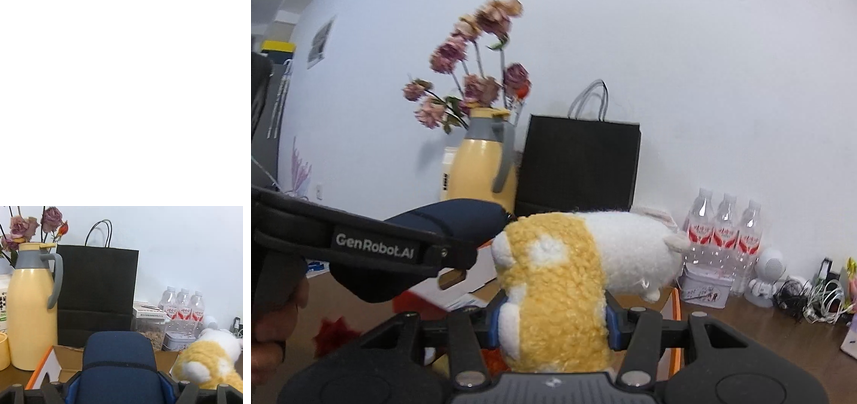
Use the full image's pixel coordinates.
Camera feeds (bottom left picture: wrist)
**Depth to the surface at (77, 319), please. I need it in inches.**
21.1 inches

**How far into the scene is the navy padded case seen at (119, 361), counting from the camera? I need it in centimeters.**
12.8 centimeters

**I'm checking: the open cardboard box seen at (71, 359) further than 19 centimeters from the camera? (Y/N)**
Y

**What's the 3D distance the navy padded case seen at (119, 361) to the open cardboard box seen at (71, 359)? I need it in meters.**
0.312 meters

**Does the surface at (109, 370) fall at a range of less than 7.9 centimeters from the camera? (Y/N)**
N

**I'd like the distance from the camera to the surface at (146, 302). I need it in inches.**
26.8 inches

